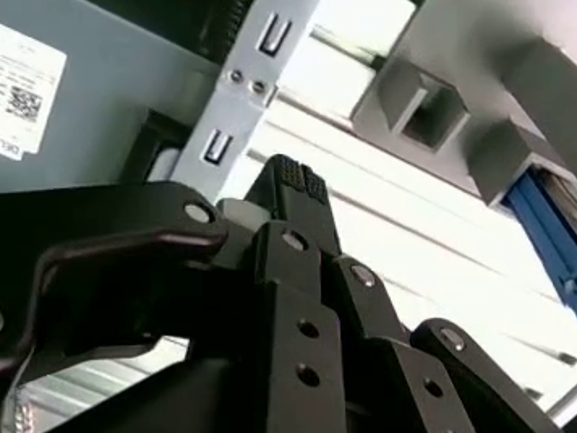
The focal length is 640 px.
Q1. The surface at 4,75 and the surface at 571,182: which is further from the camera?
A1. surface at 571,182

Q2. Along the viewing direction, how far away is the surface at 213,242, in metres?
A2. 0.110

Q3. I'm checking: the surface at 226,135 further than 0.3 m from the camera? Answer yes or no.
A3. No

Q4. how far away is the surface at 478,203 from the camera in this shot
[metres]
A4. 0.403

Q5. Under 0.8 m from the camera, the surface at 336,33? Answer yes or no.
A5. Yes

